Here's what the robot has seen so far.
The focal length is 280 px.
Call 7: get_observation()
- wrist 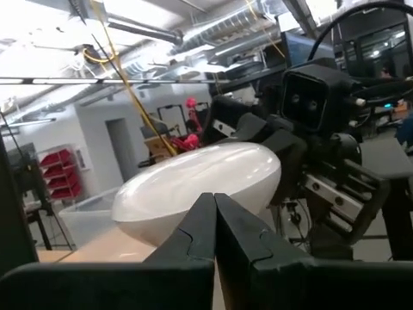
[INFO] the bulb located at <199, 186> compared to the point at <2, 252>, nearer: bulb located at <199, 186>
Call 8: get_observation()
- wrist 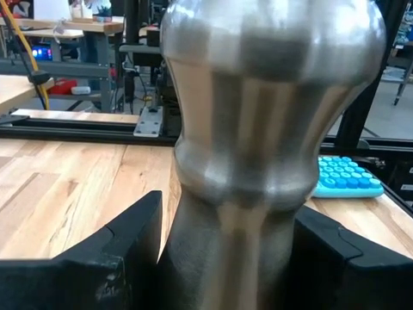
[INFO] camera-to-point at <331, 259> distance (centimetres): 6.6
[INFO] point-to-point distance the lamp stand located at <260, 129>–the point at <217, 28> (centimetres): 2.3
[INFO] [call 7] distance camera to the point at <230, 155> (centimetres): 20.0
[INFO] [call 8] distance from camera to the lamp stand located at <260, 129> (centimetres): 6.1
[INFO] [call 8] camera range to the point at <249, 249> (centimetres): 6.8
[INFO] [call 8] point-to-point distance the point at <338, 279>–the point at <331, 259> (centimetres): 0.4
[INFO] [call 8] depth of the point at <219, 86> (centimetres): 5.8
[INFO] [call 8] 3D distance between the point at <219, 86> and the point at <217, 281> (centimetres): 4.7
